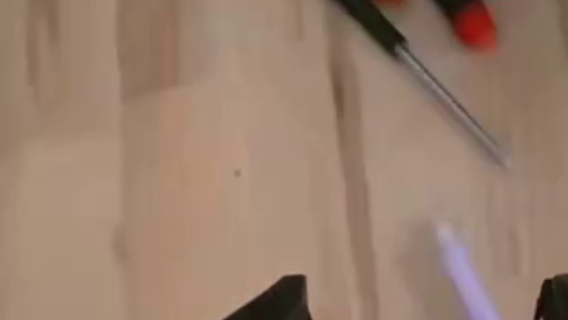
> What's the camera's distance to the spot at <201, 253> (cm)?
Somewhere near 23.1 cm.
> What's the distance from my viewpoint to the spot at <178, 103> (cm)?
Around 25.2 cm.
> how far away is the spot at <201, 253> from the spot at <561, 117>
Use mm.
Straight line: 142 mm.
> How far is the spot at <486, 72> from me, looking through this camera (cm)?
I'd estimate 21.3 cm.
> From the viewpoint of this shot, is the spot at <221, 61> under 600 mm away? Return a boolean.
true
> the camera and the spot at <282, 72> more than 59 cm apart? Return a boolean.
false
